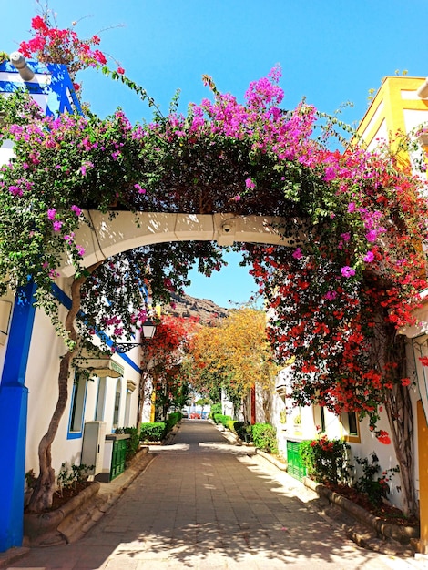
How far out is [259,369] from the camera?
15750 mm

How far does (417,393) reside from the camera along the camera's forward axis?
583cm

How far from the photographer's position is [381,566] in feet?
15.4

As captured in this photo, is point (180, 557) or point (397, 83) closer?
point (180, 557)

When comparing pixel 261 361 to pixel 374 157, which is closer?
pixel 374 157

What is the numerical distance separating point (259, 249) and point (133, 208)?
226 cm

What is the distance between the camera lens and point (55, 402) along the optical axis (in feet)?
22.0

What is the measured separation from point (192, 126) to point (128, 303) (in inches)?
138

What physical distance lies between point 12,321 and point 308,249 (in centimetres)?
410

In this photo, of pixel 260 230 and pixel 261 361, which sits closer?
pixel 260 230

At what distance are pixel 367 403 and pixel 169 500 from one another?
182 inches

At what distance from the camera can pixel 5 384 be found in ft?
16.6

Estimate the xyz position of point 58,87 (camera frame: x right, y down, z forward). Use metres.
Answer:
(-2.47, -3.14, 6.62)

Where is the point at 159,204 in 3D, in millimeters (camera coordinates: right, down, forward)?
(-819, -1218, 6281)

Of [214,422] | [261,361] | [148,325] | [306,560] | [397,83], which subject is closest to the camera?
[306,560]

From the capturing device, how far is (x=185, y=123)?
209 inches

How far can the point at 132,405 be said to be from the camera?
53.3ft

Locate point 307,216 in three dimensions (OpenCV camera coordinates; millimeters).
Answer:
(1343, -989, 5980)

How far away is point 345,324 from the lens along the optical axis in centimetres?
600

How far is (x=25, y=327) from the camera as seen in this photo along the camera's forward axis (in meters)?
5.33

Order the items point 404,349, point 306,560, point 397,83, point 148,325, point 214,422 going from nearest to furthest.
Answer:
point 306,560, point 404,349, point 397,83, point 148,325, point 214,422

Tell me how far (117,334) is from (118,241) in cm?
197

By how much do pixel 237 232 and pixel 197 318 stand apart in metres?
14.3
